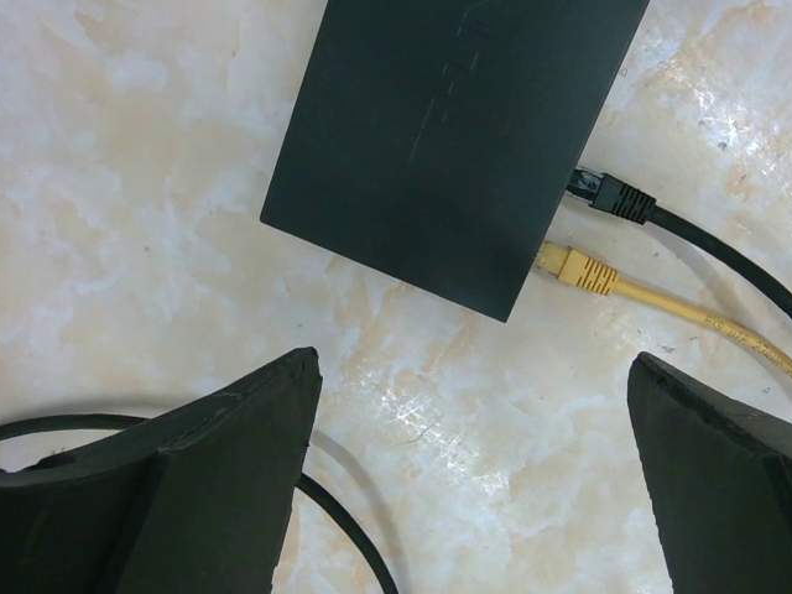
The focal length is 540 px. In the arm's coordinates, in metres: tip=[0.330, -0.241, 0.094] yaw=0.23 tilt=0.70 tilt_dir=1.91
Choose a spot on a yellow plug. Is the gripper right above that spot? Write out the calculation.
Yellow plug: at (584, 272)
Where the gripper would land: (483, 311)
Offset right in the picture ≈ 0.039 m
Offset up in the picture ≈ 0.020 m
Picture right, in the arm's axes = (cos(yaw), sin(yaw)) = (cos(0.23), sin(0.23)) = (0.974, 0.228)
Picture up, in the arm's axes = (-sin(yaw), cos(yaw)) = (-0.228, 0.974)
Move = offset right × picture right + offset up × picture up = 0.039 × (0.974, 0.228) + 0.020 × (-0.228, 0.974) = (0.033, 0.028) m
Goal = tip + move = (0.330, -0.241) + (0.033, 0.028) = (0.363, -0.213) m
Length of the move = √(0.033² + 0.028²) = 0.043 m
Lined up (within 0.02 m)? 0.043 ≥ 0.02, so no
